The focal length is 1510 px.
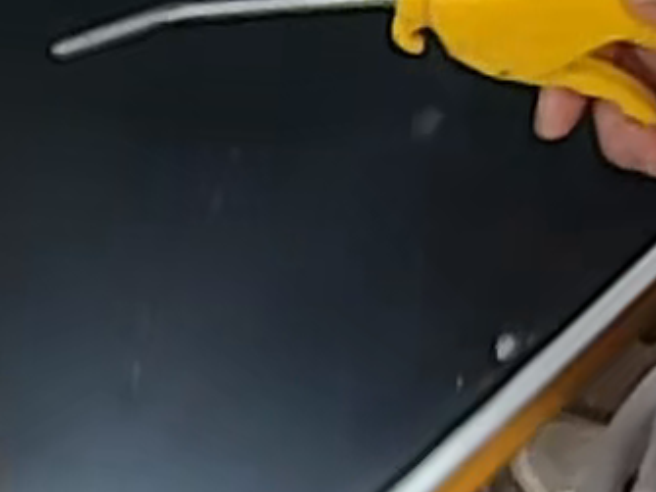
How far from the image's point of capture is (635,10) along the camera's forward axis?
1.377 feet

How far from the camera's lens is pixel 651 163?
0.475m

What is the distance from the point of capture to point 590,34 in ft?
1.409

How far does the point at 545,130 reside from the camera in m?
0.478

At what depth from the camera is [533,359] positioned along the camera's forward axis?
533mm

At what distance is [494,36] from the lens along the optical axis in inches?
17.04
